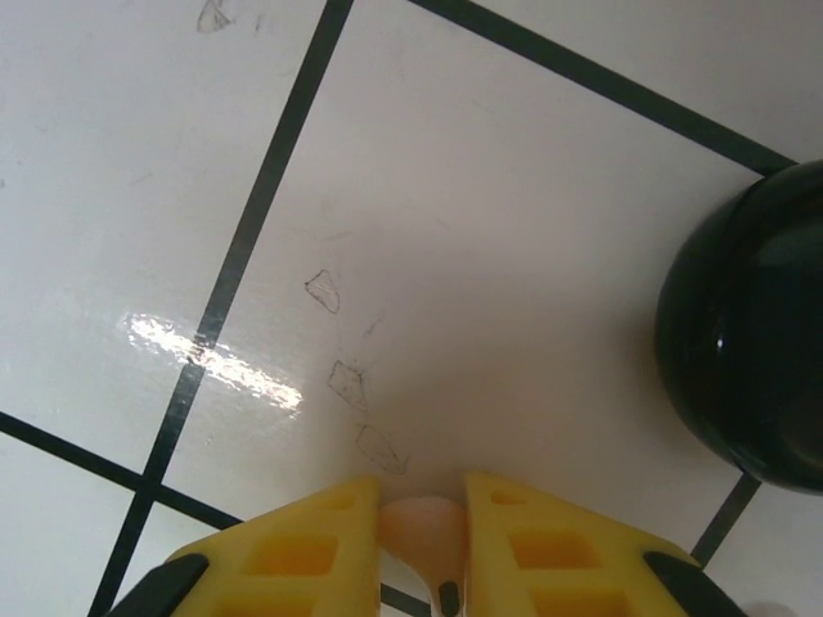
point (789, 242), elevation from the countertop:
0.018 metres.
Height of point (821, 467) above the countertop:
0.018 metres.
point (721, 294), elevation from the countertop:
0.017 metres.
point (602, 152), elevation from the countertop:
0.000 metres.
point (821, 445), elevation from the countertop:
0.019 metres.
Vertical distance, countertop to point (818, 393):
0.019 metres.
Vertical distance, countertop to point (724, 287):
0.017 metres.
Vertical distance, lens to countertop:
0.086 metres.
